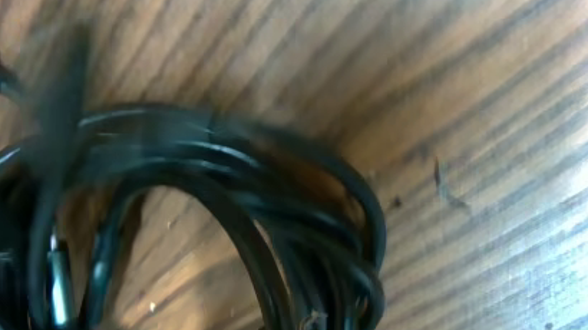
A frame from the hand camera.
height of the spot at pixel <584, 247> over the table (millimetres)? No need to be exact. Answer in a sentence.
Measured up from the table, the spot at pixel <584, 247> is at 0 millimeters.
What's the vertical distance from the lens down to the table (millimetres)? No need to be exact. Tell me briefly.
The camera is 108 millimeters above the table.
